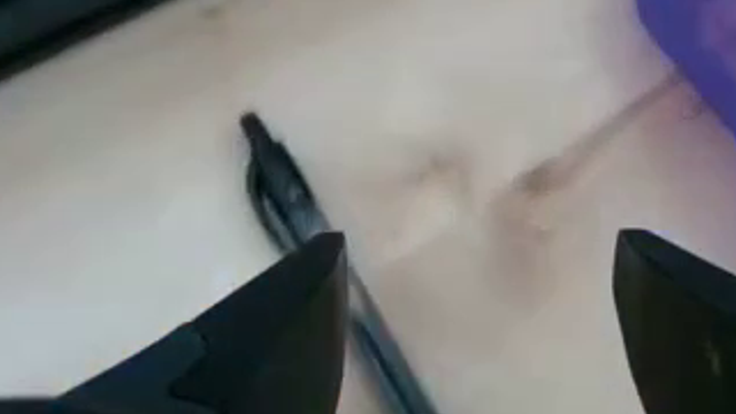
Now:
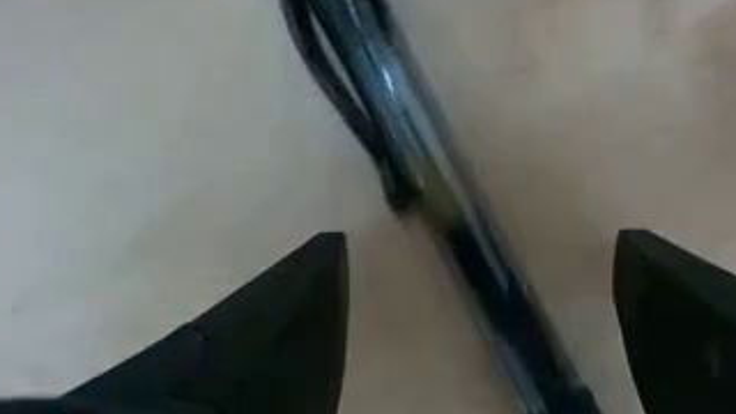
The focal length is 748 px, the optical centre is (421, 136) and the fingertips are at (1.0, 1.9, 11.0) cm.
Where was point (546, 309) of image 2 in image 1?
[411, 369]
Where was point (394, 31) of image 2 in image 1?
[315, 205]
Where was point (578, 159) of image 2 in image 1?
[424, 280]
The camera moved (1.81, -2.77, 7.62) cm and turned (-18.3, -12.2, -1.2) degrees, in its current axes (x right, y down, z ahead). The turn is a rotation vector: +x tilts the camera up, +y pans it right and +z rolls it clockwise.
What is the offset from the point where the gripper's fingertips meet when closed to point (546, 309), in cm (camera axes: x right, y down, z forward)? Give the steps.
Match in image 1: (411, 369)
Lens distortion: small
Corrected for the turn = (411, 369) rotated by (18.3, 12.2, 1.2) degrees = (568, 126)
Shift in y = 126 - 309 = -183 px
Pixels from centre = 126 - 136 = -10 px
Depth = (focal length × move down - pixels from centre × move ahead) / shift = (748 × (-2.77) - (-10) × 7.62) / (-183) = (-2071.96 - (-76.2)) / (-183) = -1995.76 / (-183) = 10.9 cm
Right of the camera = (x - centre x) × depth / focal length = (546 - 421) × 10.9 / 748 = 1.8 cm
Down from the camera = (y - centre y) × depth / focal length = (309 - 136) × 10.9 / 748 = 2.5 cm
From the fingertips = (right, down, depth) - fingertips = (1.8, 2.5, 10.9) - (1.0, 1.9, 11.0) = (0.8, 0.6, -0.1) cm
Would closing now pinch that exact spot? yes
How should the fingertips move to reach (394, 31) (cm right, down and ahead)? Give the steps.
Match in image 1: (315, 205)
Lens distortion: small
Corrected for the turn = (315, 205) rotated by (18.3, 12.2, 1.2) degrees = (477, -38)
Shift in x = 477 - 394 = 83 px
Pixels from centre = 477 - 421 = 56 px
Depth = (focal length × move right - pixels from centre × move ahead) / shift = (748 × 1.81 - 56 × 7.62) / 83 = (1353.88 - 426.72) / 83 = 927.16 / 83 = 11.2 cm
Right of the camera = (x - centre x) × depth / focal length = (394 - 421) × 11.2 / 748 = -0.4 cm
Down from the camera = (y - centre y) × depth / focal length = (31 - 136) × 11.2 / 748 = -1.6 cm
From the fingertips = (right, down, depth) - fingertips = (-0.4, -1.6, 11.2) - (1.0, 1.9, 11.0) = (-1.4, -3.5, 0.2) cm
Would closing now pinch that exact spot? no
